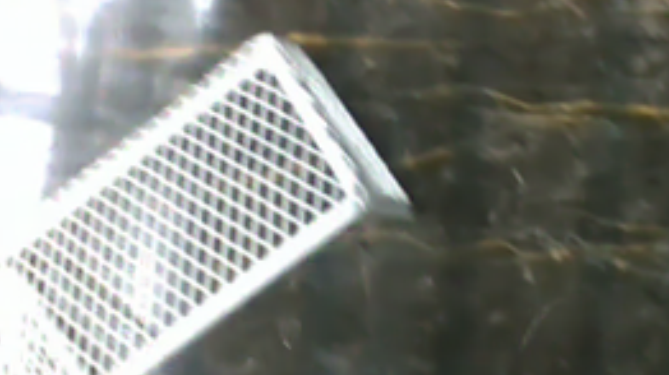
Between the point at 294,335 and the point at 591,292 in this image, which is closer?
the point at 591,292

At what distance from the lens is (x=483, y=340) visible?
0.326 m

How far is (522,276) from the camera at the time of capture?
32.4 cm

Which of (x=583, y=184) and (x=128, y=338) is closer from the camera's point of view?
(x=583, y=184)

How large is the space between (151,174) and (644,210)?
145mm

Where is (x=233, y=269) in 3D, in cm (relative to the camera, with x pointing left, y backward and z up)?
(3.0, -34.0, -2.4)

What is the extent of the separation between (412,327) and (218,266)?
0.197 ft

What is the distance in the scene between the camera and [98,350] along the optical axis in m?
0.350

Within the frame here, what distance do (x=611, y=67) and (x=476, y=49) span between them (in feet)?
0.127

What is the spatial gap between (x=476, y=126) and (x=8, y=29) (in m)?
0.149

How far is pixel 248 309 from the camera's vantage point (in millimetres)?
344

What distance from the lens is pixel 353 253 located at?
0.337 m

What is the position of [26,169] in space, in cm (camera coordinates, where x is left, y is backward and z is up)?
(9.5, -36.3, 0.5)

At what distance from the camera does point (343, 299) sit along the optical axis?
33.7 centimetres

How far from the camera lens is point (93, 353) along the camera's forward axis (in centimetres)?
35.0

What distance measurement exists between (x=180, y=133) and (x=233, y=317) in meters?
0.057

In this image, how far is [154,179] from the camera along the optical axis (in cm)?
34.8

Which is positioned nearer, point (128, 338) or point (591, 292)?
point (591, 292)

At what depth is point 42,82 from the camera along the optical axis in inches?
14.29

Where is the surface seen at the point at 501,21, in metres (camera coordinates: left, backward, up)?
(-0.048, -0.329, 0.047)

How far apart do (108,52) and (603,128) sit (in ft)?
0.495
